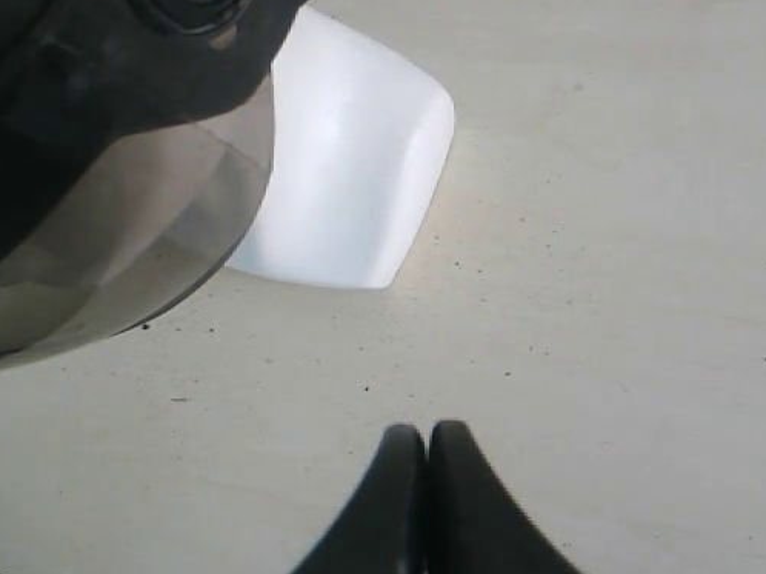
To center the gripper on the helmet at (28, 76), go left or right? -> Left
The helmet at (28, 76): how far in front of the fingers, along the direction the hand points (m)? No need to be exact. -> 0.04 meters
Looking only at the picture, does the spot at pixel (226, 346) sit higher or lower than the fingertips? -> Higher
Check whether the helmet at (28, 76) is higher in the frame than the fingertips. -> Yes
